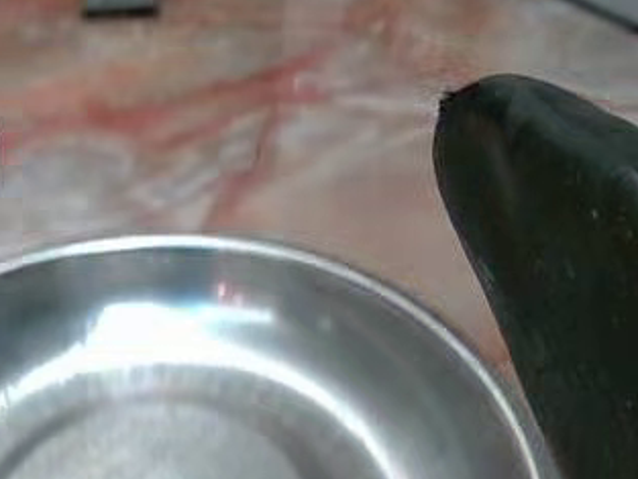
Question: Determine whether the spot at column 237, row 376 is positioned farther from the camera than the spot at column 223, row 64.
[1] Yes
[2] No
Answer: 2

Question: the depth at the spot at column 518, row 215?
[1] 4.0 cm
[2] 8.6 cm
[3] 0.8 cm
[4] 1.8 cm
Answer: 2

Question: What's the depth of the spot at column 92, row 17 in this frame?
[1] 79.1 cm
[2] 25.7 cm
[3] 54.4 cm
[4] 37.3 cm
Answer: 3

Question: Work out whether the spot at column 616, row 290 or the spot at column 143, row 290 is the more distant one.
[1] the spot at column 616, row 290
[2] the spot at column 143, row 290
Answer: 2

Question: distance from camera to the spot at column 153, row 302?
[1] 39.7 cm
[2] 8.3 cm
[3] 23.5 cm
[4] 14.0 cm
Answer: 3

